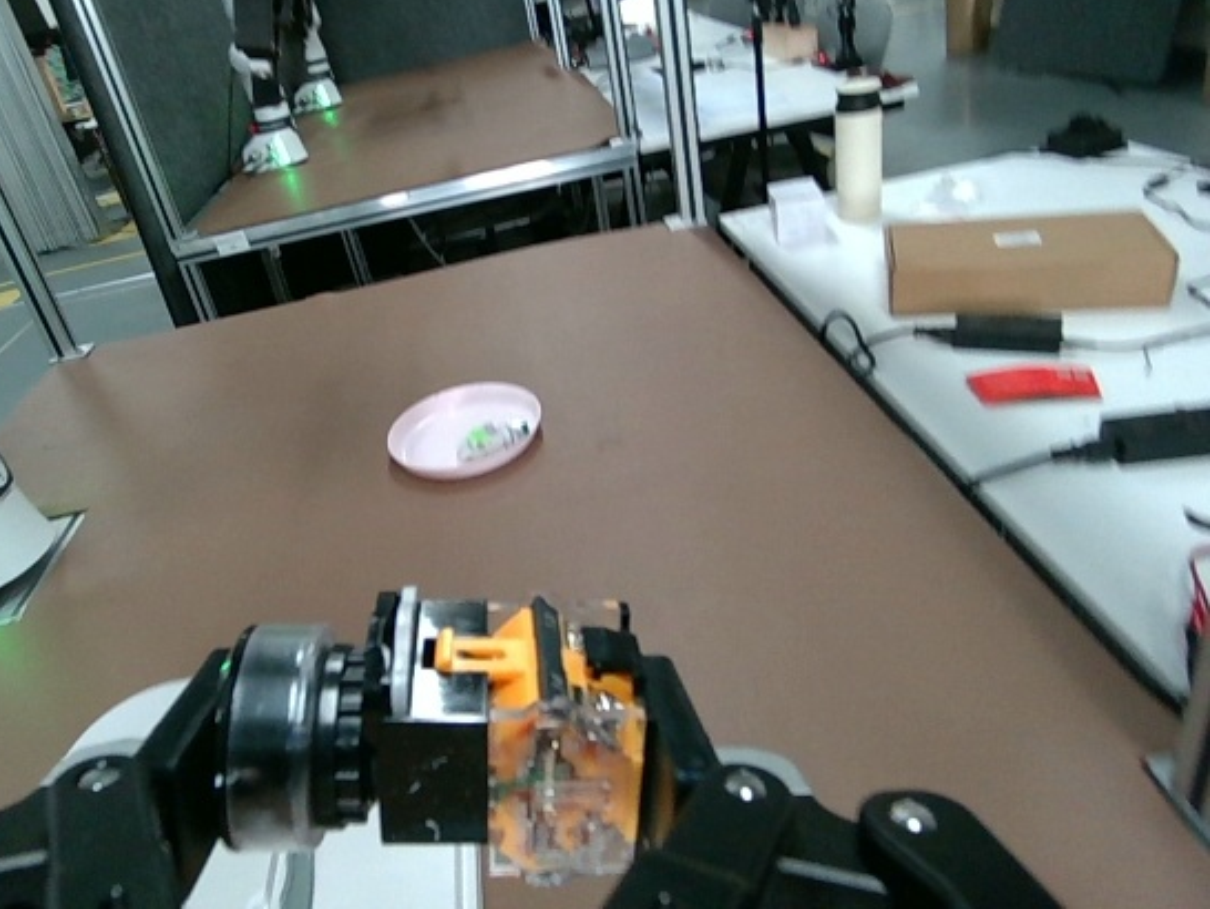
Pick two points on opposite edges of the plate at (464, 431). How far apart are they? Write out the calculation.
True size ~ 17.8 cm
Edges: (389, 439), (539, 423)
Size in the image = sqrt((539 - 389)**2 + (439 - 423)**2) = 151 px
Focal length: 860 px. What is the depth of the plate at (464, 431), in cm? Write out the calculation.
Depth = focal length * true size / size in the image = 860 * 17.8 / 151 = 101.4 cm
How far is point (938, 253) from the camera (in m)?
1.064
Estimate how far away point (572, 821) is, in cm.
12.9
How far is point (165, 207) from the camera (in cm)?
206.8
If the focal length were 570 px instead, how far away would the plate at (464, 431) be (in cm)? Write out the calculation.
Depth = focal length * true size / size in the image = 570 * 17.8 / 151 = 67.2 cm
